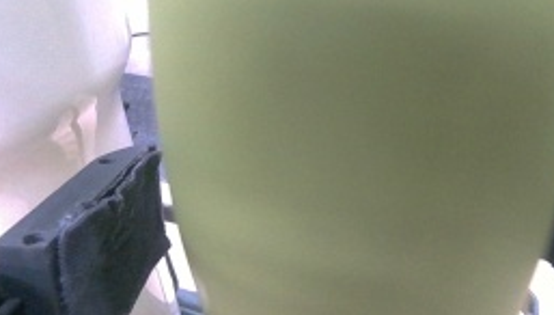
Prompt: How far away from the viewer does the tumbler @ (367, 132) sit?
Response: 7 cm

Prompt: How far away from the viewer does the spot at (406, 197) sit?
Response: 7 cm

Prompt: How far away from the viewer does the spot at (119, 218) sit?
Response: 8 cm

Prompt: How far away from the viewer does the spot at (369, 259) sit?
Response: 8 cm

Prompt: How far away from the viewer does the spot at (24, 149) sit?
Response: 11 cm

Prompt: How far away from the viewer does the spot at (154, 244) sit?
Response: 9 cm

